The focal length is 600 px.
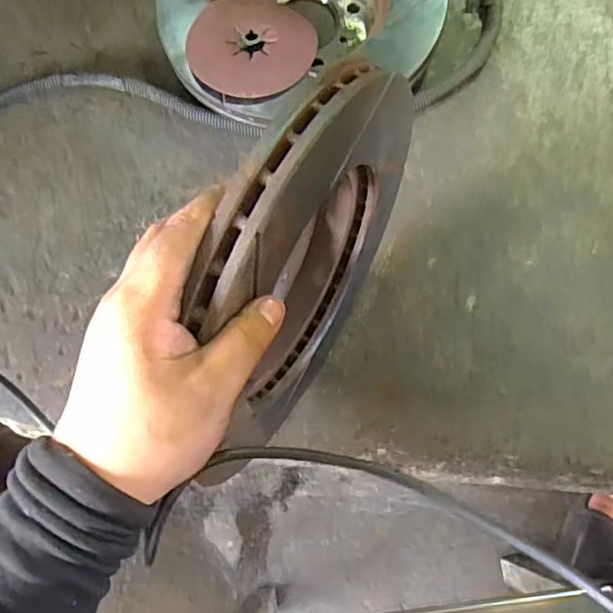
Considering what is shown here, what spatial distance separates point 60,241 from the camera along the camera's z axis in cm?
52.1

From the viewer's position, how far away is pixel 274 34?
0.517m

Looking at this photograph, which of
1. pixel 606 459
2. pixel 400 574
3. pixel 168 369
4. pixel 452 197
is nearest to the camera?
pixel 168 369

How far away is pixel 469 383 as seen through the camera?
0.474 m

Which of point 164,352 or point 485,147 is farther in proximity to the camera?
point 485,147

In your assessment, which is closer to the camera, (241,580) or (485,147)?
(485,147)

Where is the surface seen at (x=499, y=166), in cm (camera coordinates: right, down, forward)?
(16.8, -12.2, 52.3)

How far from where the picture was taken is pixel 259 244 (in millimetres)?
246

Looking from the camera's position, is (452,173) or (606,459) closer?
(606,459)

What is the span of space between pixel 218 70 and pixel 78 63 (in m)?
0.163

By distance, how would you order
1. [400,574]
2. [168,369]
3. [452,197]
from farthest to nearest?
[400,574]
[452,197]
[168,369]

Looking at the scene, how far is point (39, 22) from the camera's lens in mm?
584

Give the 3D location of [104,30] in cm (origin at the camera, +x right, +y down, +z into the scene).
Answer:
(-19.6, -26.8, 58.2)

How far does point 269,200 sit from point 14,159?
0.406m

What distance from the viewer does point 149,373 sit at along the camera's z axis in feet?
0.732

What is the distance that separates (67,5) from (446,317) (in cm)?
47.4

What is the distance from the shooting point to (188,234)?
23.8 cm

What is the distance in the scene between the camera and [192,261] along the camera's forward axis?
24.0cm

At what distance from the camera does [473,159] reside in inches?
20.61

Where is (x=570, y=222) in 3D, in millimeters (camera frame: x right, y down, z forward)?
(222, -71, 506)

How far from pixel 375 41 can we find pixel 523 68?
5.68 inches

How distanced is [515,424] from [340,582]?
1.019 ft

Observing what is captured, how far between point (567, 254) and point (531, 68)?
0.183m
